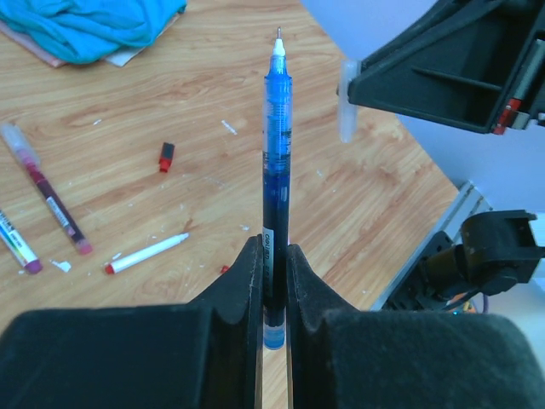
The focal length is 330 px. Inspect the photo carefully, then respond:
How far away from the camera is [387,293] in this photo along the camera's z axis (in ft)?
1.443

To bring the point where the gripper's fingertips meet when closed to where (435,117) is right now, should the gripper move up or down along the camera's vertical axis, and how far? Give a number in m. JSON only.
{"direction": "up", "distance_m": 0.068}

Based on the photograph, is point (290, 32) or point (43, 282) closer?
point (43, 282)

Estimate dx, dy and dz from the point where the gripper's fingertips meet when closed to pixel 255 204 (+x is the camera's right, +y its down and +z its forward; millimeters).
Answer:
(-26, -23, 254)

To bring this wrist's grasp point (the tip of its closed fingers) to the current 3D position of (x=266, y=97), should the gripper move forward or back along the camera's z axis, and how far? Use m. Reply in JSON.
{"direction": "back", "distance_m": 0.046}

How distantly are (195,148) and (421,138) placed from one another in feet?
1.712

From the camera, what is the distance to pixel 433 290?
0.454 m

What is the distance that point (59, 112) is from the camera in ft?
1.104

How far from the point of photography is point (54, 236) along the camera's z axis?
284 millimetres

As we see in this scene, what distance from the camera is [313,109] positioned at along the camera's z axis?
547 millimetres

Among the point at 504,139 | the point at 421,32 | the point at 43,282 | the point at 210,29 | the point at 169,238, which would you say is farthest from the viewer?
the point at 504,139

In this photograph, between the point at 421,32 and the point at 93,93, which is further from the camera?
the point at 93,93

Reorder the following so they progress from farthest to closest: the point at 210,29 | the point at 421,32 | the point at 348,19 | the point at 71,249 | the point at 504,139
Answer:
1. the point at 348,19
2. the point at 504,139
3. the point at 210,29
4. the point at 71,249
5. the point at 421,32

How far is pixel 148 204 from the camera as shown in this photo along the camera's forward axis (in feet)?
1.109

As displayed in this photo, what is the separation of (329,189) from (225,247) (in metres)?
0.190

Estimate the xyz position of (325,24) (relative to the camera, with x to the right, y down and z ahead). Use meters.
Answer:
(0.106, -0.404, 0.728)

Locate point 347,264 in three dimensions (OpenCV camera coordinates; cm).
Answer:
(9.0, 7.3, 42.9)

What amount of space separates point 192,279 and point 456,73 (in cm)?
27.2

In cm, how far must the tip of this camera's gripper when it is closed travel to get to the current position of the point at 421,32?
14.4

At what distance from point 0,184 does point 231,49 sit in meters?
0.365

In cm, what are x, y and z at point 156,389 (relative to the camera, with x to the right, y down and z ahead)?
(-1.2, 1.7, 3.2)

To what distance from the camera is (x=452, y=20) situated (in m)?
0.164

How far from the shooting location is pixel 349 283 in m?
0.416

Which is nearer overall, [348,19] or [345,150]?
[345,150]

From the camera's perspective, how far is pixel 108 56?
0.392 meters

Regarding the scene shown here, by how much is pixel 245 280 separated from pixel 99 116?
339mm

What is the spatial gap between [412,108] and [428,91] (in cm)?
1.2
